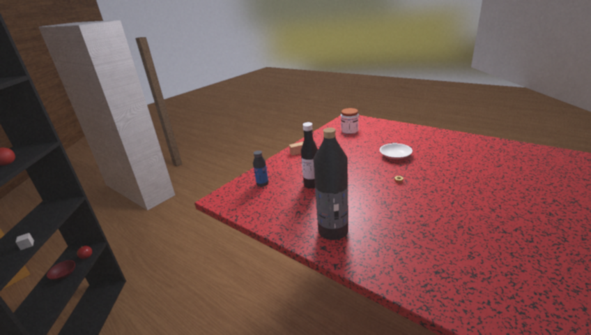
Point (171,312) or the bottle located at (260,169): which one is farther away from the camera?

Point (171,312) is deeper.

Would you say the bowl located at (396,151) sits under 10 feet away from the camera? True or false?

True

What's the distance to the jar located at (350,121) from the camera position? Measure in feet. Roughly is fine.

Somewhere near 5 feet.

what is distance of point (352,204) to the camera
Measure in feet. Roughly is fine.

Around 3 feet.

